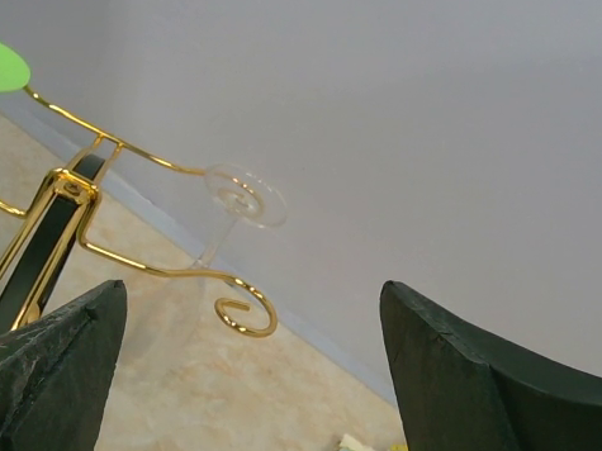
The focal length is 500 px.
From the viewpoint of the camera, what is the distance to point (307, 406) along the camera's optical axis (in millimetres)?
589

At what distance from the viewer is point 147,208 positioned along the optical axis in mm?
690

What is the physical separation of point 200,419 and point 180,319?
0.410 ft

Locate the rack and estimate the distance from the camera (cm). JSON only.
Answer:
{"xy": [51, 232], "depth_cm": 19.9}

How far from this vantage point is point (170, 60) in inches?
23.77

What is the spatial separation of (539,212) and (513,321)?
140 mm

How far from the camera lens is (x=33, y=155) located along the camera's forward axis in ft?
2.122

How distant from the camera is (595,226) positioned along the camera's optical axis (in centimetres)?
53.2

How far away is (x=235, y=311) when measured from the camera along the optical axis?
2.098 feet

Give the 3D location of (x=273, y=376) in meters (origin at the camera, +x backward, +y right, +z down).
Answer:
(-0.592, -0.034, 0.181)

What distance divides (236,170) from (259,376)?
0.844 feet

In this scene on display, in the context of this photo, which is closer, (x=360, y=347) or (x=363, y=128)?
(x=363, y=128)

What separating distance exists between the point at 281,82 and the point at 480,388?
52.6cm

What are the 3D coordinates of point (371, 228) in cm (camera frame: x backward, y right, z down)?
(-61.1, 8.5, 0.4)

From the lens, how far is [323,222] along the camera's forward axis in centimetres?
62.8

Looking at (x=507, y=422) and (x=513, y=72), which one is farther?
(x=513, y=72)

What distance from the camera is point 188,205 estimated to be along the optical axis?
68.2cm

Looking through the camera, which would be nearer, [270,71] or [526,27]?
[526,27]
